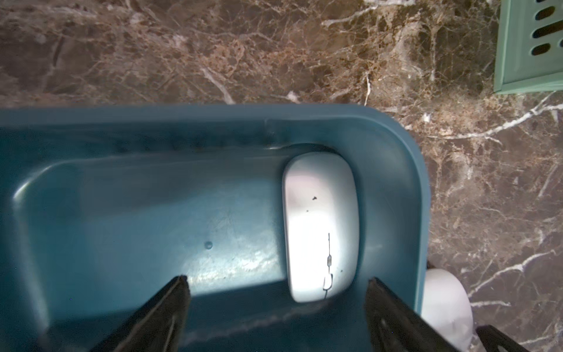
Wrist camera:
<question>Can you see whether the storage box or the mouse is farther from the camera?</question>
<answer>The mouse is further.</answer>
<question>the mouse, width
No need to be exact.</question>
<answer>Around 55 mm, I'd say.</answer>
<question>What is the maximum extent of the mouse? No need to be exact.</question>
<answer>About 97 mm.</answer>
